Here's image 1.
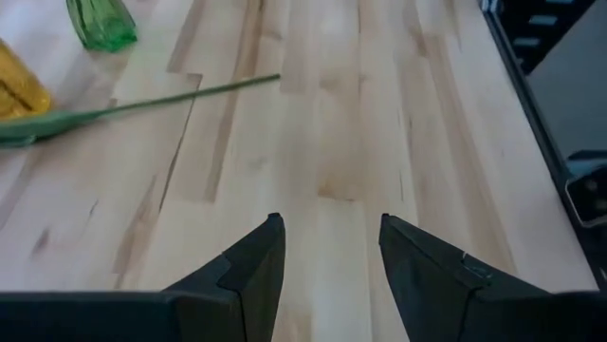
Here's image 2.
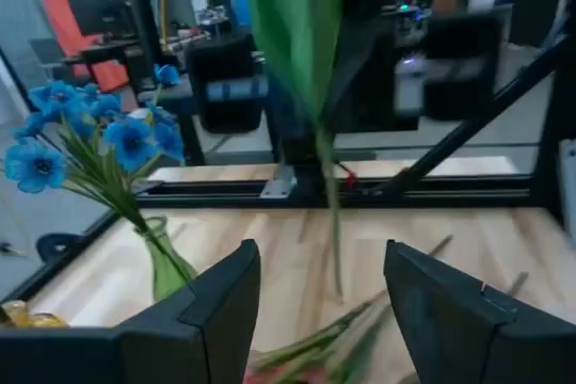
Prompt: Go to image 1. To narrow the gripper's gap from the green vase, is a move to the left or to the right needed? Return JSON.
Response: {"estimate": "left"}

